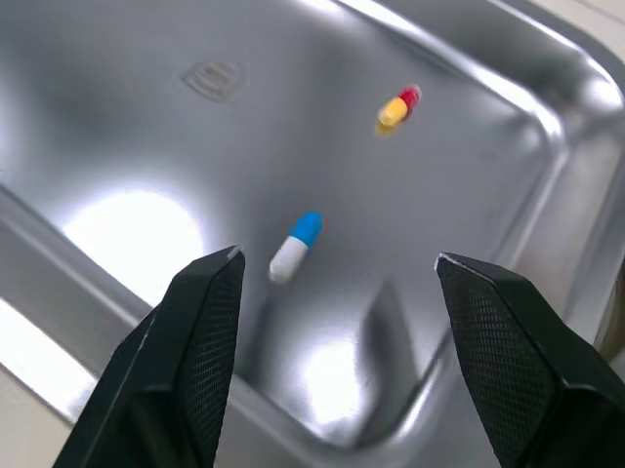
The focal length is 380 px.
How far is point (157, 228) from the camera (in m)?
0.127
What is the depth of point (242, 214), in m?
0.133
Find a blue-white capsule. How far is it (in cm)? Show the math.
Pixel: (285, 262)
Edge pixels: (273, 281), (317, 213)
Span in pixels = √((317 − 273)² + (281 − 213)²) = 81 px
True span ≈ 2.9 cm
Distance = focal length × true span / span in pixels = 380 × 2.9 / 81 = 13.6 cm
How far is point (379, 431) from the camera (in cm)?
11.0
